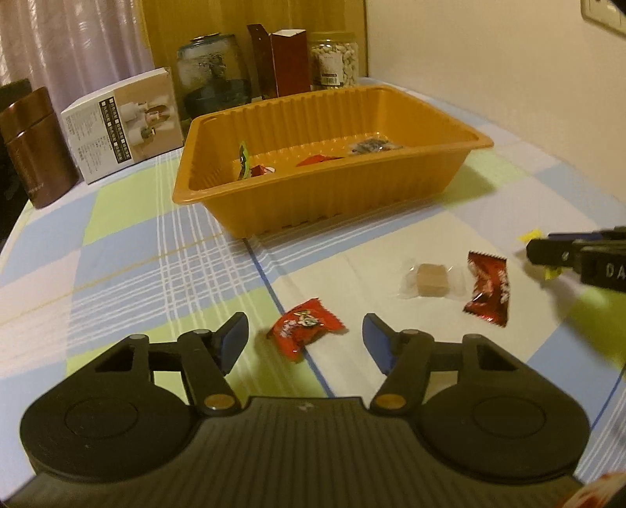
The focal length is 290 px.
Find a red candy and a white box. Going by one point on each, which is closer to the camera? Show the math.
Red candy: pixel (296, 328), depth ≈ 16.6 cm
White box: pixel (129, 122), depth ≈ 36.3 cm
Comparison: 16.6 < 36.3
Answer: red candy
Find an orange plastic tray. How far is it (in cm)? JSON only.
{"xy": [281, 131], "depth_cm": 35.8}
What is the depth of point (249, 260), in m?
0.232
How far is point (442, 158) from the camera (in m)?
0.223
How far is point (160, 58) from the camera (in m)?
0.438
